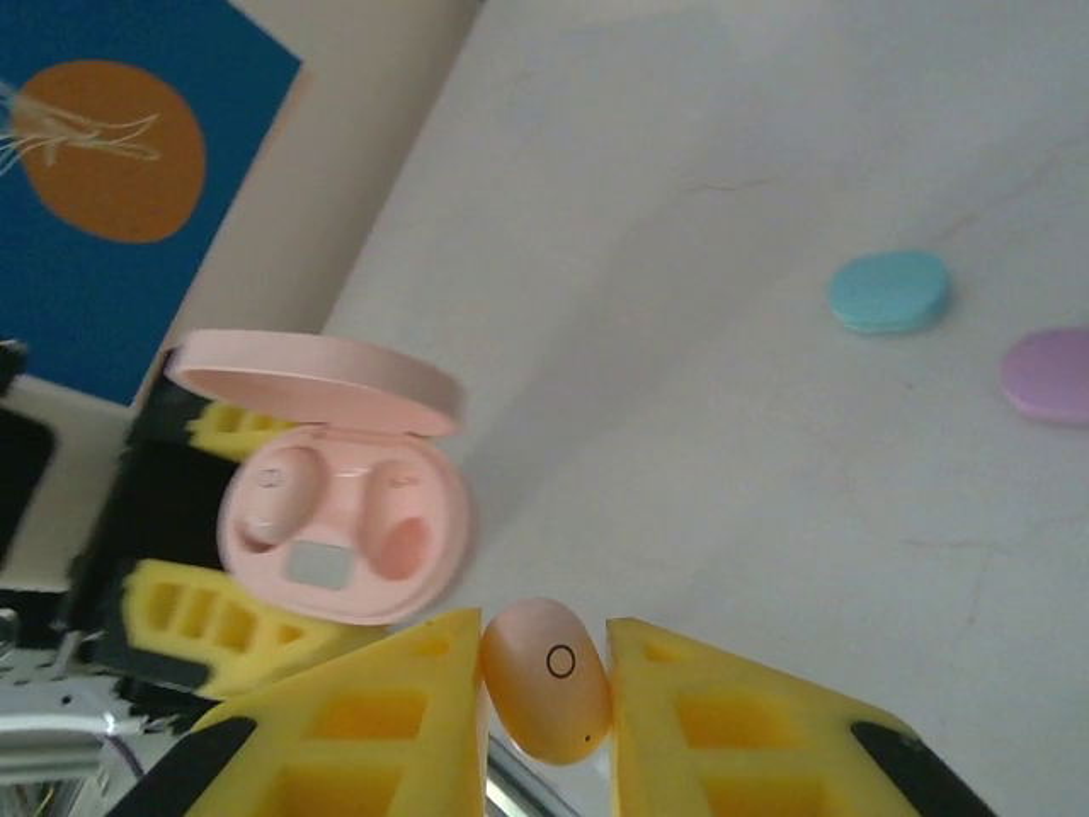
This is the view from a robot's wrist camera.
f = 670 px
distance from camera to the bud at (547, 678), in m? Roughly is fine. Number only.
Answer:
0.08
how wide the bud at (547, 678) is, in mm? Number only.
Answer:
15
